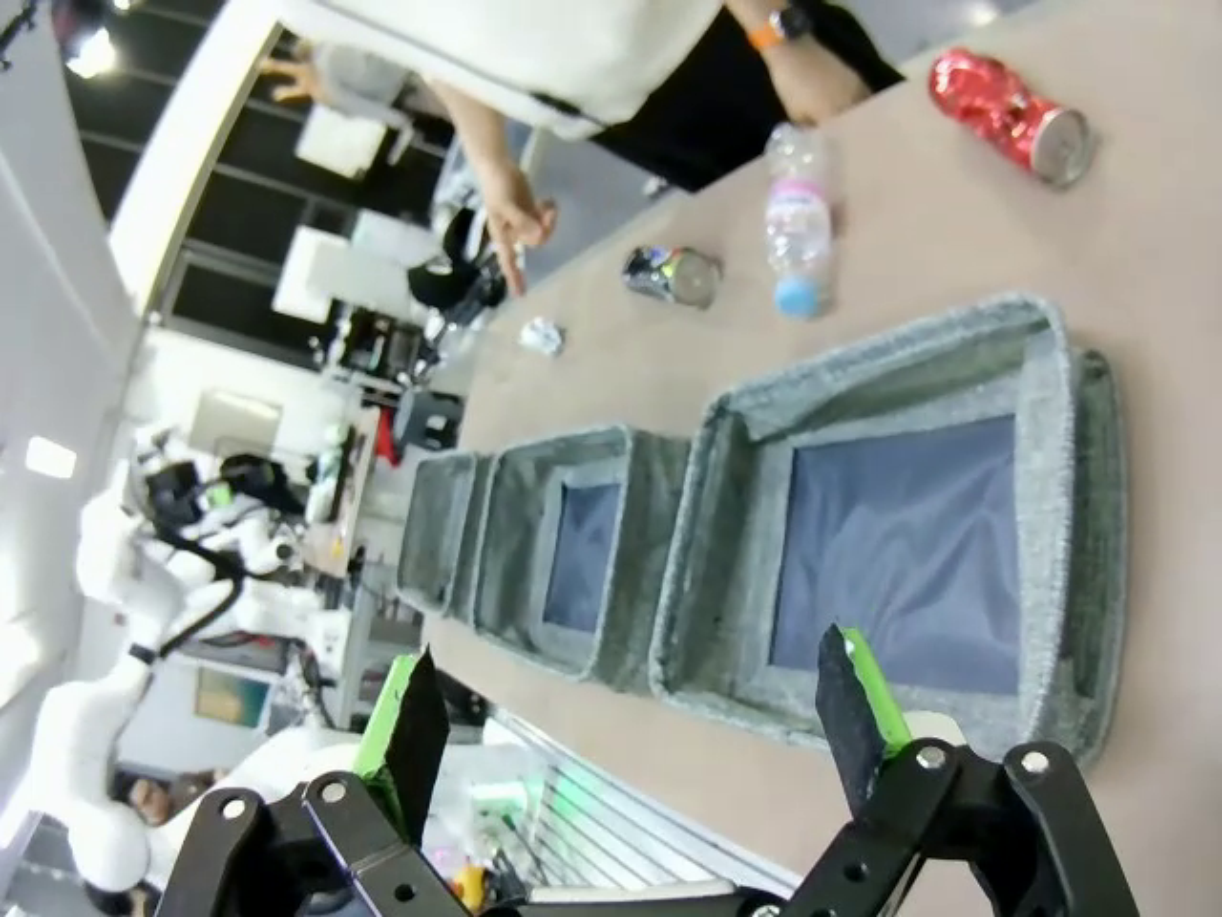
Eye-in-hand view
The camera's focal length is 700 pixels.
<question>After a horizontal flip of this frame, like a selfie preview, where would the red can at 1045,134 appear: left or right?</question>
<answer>left</answer>
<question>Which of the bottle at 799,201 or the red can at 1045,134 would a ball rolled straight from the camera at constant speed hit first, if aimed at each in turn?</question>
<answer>the red can</answer>
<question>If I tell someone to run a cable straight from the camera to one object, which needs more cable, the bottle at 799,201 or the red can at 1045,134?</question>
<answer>the bottle</answer>
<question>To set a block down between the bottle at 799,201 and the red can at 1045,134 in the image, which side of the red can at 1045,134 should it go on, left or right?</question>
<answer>left</answer>
